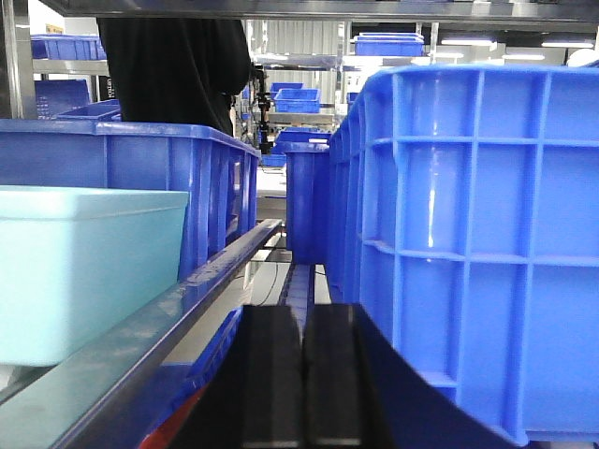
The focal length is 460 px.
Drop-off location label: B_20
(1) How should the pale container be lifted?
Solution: Level, supporting both sides
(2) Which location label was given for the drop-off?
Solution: The drop-off location label is B_20.
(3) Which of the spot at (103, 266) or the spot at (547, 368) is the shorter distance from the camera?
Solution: The spot at (547, 368)
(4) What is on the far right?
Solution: A large blue plastic bin
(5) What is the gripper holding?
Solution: The gripper doesn't appear to be holding anything.
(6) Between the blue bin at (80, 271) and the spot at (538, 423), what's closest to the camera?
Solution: The spot at (538, 423)
